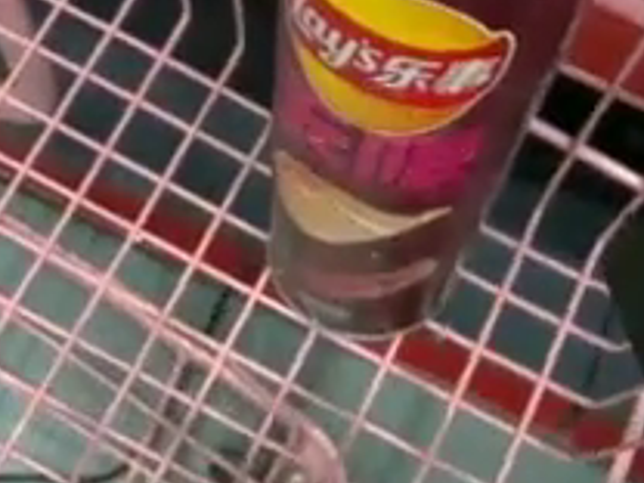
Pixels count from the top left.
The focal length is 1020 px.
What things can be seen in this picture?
A Lay's chip canister and a wire basket or rack, with a greenish surface and a red strip beneath the wires.
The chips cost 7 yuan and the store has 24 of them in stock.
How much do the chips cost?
7 yuan
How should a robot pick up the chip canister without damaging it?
Grip it gently around its sides and lift it straight out so the wall isn't crushed.
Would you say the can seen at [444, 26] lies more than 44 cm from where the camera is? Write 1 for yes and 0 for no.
0
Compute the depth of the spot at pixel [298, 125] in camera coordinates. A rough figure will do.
23 cm.
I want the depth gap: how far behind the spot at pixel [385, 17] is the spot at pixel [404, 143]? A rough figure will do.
4 cm.
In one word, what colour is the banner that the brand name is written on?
Red
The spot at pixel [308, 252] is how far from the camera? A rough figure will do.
28 cm.
